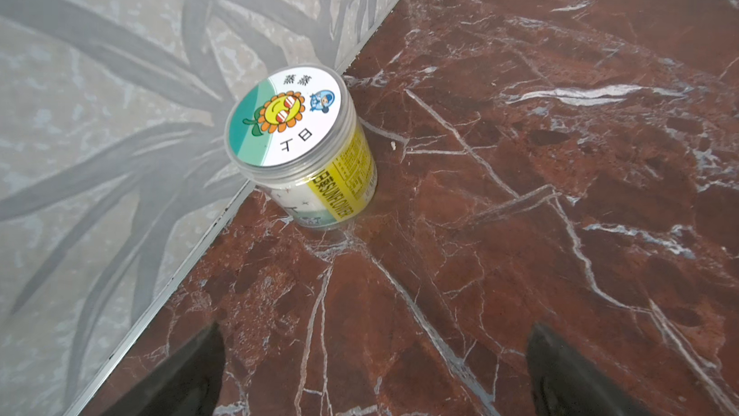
TCP lateral offset to the sunflower-labelled can - 1.8 in left
the sunflower-labelled can distance along gripper axis - 4.0 in
